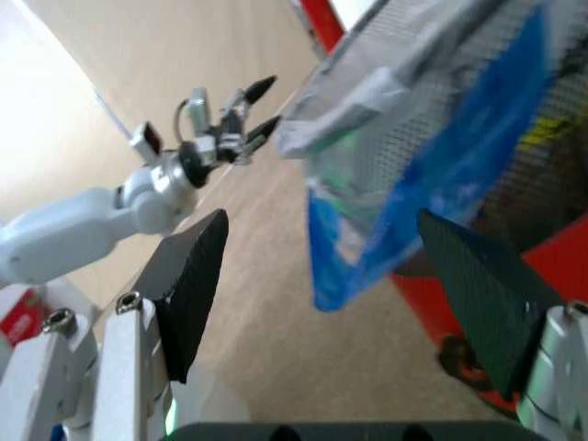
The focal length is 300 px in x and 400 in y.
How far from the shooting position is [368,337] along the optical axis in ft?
1.39

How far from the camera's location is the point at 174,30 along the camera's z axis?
1553mm

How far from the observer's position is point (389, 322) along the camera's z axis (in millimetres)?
413

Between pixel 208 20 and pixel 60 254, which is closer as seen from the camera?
pixel 60 254

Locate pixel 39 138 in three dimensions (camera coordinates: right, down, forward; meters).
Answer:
(-1.409, -0.359, 1.646)

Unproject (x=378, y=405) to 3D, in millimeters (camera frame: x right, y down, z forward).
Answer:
(104, 163, 354)

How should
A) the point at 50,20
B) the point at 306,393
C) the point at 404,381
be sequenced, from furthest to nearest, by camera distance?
the point at 50,20 > the point at 306,393 > the point at 404,381

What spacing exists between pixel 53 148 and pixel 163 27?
0.83m

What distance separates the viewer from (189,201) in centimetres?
54.8

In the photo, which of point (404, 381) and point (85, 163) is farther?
point (85, 163)

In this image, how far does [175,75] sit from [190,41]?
0.16 metres

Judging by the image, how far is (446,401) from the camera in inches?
12.01

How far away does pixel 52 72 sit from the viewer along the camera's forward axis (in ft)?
5.06

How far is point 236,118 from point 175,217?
0.586 feet

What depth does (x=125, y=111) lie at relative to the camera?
1.62 meters

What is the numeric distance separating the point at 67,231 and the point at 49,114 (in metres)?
1.54

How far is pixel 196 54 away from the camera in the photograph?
161.7 centimetres

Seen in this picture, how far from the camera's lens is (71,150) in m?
1.67

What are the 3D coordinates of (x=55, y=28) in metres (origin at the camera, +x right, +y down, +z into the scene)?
(-1.173, -0.727, 1.462)

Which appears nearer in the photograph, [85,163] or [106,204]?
[106,204]

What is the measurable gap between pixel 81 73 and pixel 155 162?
1.44m

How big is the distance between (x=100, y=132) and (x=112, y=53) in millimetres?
360

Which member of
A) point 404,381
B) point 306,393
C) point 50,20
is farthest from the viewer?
point 50,20
